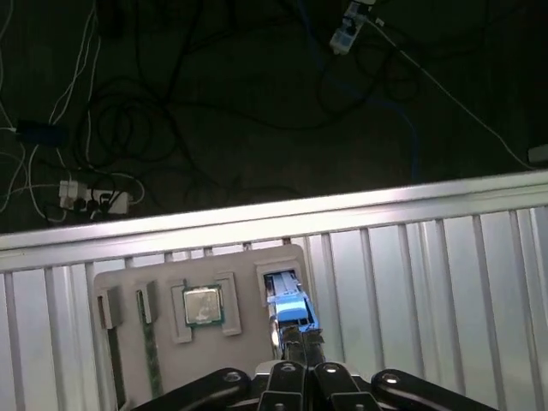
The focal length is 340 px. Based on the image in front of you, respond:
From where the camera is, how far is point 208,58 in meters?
1.14

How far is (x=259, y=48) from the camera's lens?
1.15 m

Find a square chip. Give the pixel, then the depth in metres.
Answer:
(202, 305), 0.314 metres

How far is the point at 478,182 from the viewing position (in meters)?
0.34

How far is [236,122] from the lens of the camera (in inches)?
45.28

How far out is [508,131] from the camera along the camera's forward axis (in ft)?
3.91

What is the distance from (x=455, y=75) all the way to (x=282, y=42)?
2.042 ft

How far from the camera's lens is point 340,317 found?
1.103 feet

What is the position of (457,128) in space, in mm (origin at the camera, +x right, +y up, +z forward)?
(648, 285, 1183)

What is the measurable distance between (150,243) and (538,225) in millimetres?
396

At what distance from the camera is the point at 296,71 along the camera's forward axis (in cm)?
115.4

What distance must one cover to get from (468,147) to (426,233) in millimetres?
1025

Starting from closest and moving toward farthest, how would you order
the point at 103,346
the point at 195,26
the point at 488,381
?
the point at 103,346 < the point at 488,381 < the point at 195,26

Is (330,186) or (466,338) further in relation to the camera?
(330,186)

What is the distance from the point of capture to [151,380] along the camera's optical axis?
1.010 ft

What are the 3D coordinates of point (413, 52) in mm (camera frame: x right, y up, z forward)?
(490, 553, 1180)

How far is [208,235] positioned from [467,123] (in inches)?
46.44

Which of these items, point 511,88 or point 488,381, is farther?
point 511,88
